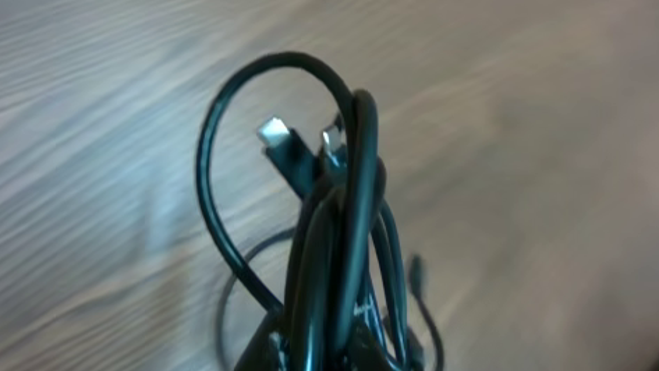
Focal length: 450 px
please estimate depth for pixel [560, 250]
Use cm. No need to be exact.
Looks like 45 cm.
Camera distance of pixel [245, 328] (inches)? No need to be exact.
Roughly 12 in.
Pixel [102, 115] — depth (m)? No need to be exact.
About 0.30 m from the camera.
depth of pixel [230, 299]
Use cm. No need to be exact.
Around 31 cm.
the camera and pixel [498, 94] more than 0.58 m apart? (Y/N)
N.
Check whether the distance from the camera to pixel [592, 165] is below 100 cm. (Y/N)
Y.
